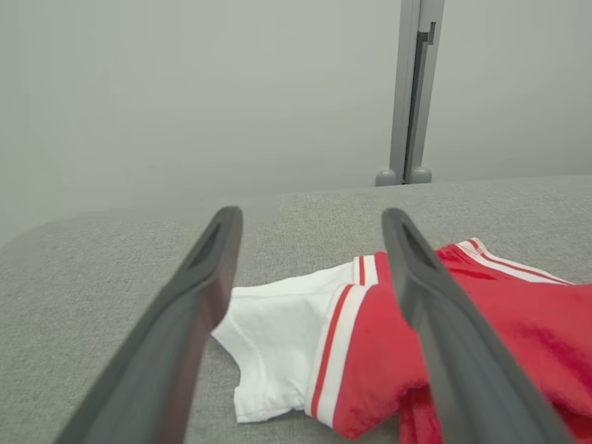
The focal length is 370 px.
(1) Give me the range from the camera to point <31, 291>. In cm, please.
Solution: 32.2
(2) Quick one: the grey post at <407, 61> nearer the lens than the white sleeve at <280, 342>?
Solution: no
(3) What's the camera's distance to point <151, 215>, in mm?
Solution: 417
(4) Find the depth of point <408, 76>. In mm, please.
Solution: 599
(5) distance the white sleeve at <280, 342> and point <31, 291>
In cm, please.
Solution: 23.9
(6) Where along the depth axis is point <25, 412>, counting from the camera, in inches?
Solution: 8.8
